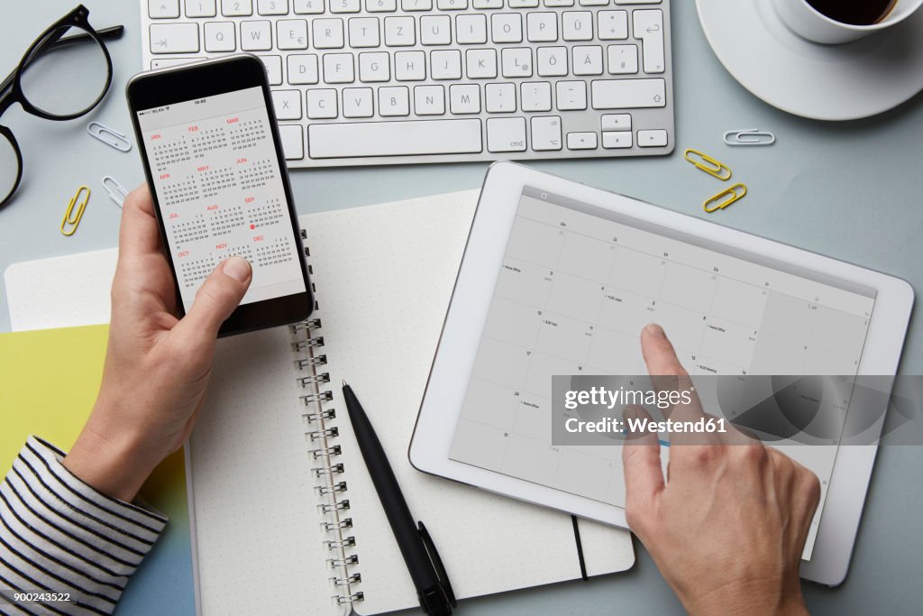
> Please check if the smartphone's width goes beyond 8.8 cm. Yes or no?
no
> Please tell me how long the keyboard key seen at (394, 139) is. In centimeters, please. Number only.
9.1
> will need to grip the tablet, how wide is it
In centimeters, please. Number only.
17.0
> is the eyeglass lens seen at (65, 74) thinner than 8 cm across
Yes or no?
yes
> Checking: how far is the tablet seen at (594, 321) from the eyeglass lens seen at (65, 74) in centimeters? Number only.
32.0
> The tablet is bigger or the smartphone is bigger?
tablet
